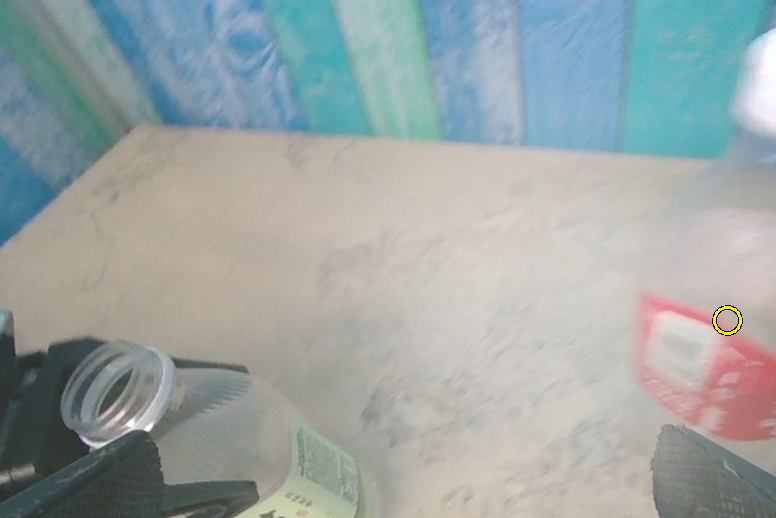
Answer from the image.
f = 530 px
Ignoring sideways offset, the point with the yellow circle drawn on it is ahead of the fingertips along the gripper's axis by 9cm.
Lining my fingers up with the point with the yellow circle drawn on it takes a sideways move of 11cm right.
